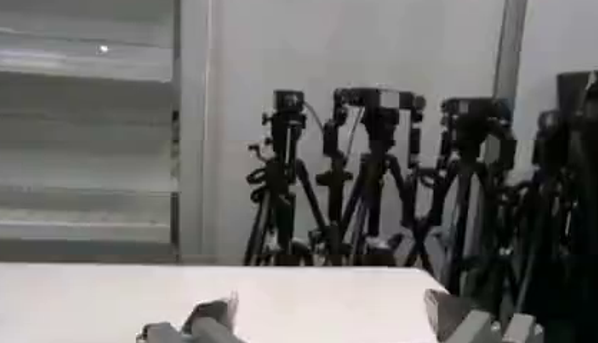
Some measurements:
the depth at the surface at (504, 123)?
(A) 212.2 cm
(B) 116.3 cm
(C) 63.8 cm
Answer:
B
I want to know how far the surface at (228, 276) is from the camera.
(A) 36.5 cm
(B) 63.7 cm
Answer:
B
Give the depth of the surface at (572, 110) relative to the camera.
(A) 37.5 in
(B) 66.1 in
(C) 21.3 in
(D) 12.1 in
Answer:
B
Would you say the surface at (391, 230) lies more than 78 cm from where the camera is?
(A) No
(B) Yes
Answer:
B
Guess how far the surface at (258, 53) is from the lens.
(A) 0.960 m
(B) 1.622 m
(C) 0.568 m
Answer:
B
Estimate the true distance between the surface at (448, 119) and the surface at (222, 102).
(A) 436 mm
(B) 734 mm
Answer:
B
